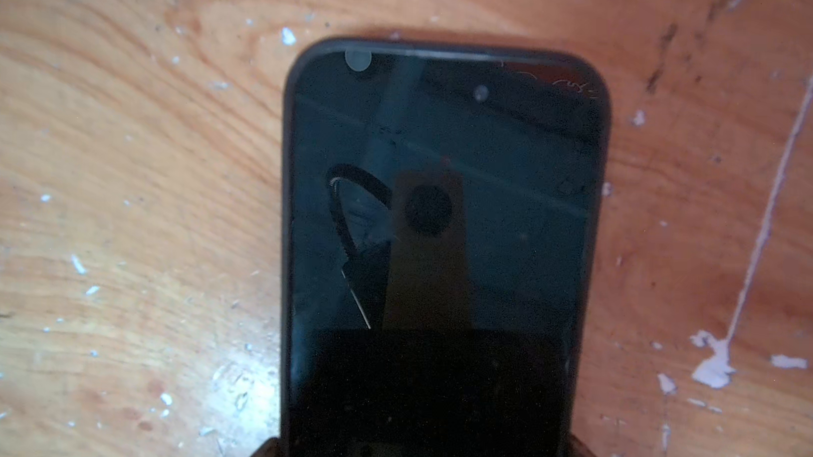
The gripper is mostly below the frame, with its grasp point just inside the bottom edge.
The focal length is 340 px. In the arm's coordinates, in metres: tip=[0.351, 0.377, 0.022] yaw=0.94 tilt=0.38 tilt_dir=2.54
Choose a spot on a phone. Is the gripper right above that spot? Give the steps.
Phone: at (430, 261)
Going straight down, the gripper lands at: (424, 454)
Gap right in the picture: about 0.002 m
Gap up in the picture: about 0.052 m
Picture right, in the arm's axes = (cos(yaw), sin(yaw)) = (cos(0.94), sin(0.94)) = (0.590, 0.808)
Picture up, in the arm's axes = (-sin(yaw), cos(yaw)) = (-0.808, 0.590)
Move = gap right * picture right + gap up * picture up = 0.002 * (0.590, 0.808) + 0.052 * (-0.808, 0.590) = (-0.041, 0.032) m
Goal = tip + move = (0.351, 0.377) + (-0.041, 0.032) = (0.310, 0.409) m
Distance to move = sqrt((-0.041)^2 + 0.032^2) = 0.052 m
Lined up (within 0.02 m)? 0.052 >= 0.02, so no
